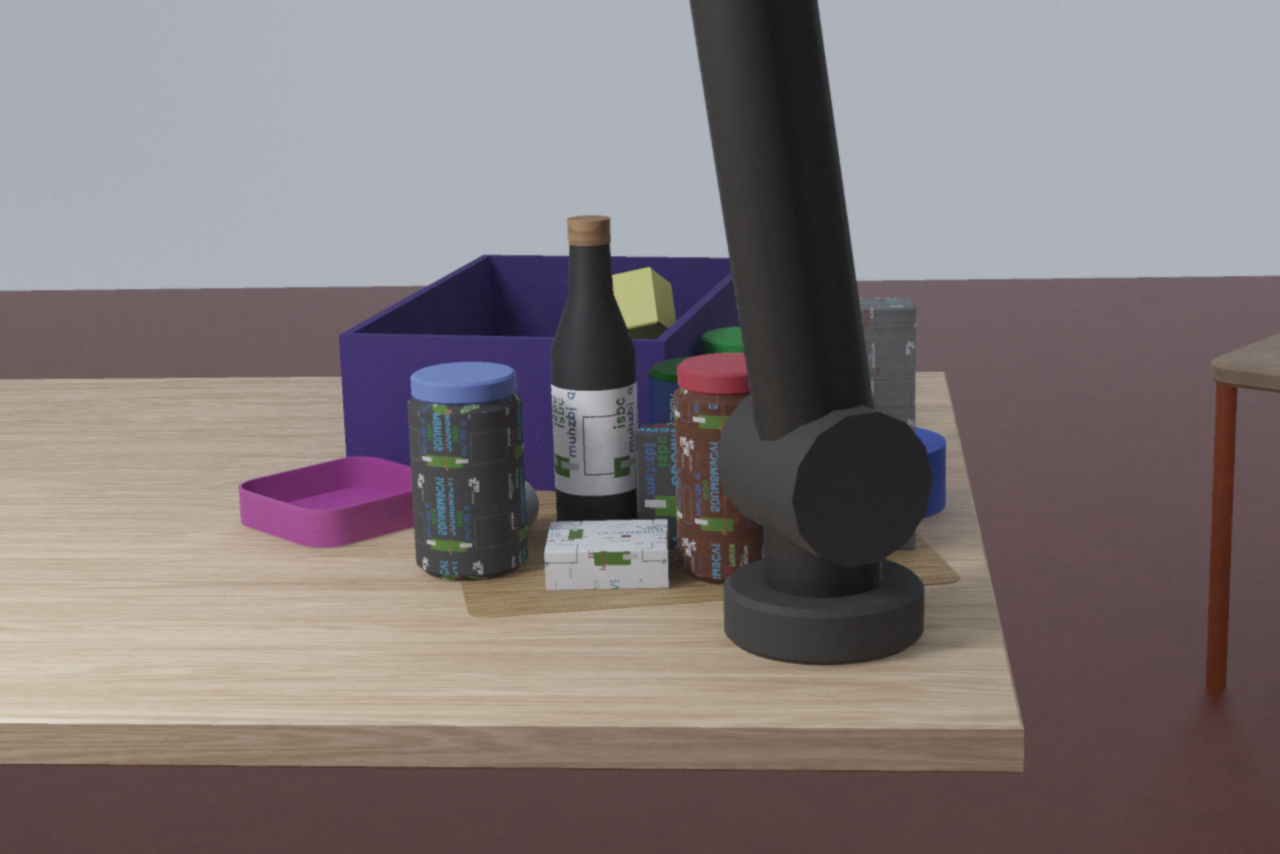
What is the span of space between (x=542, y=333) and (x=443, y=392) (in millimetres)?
619

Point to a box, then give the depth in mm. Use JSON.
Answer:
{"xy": [607, 555], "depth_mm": 1469}

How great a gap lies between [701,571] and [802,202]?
308 mm

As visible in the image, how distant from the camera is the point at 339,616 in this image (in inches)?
56.66

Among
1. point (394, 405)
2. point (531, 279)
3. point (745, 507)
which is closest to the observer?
point (745, 507)

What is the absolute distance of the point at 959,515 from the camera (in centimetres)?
162.7

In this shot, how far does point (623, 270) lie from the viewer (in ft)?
6.726

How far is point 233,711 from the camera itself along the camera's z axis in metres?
1.277

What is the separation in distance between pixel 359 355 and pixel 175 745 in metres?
0.519

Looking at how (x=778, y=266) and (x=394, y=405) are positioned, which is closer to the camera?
(x=778, y=266)

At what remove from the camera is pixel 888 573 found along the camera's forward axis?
4.533ft

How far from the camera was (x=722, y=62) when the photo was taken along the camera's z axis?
1255mm

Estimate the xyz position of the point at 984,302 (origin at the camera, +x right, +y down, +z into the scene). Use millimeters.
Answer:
(909, -328, 5853)

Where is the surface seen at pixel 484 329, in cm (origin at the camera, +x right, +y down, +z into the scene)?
(-14.5, -9.1, 206.9)

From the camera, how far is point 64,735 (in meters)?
1.274

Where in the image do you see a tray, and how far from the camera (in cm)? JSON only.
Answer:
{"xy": [328, 494], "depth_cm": 171.5}

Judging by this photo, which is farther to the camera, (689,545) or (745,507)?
(689,545)

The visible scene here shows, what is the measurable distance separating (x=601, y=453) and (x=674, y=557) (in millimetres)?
88

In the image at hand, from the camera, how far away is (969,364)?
5120 millimetres
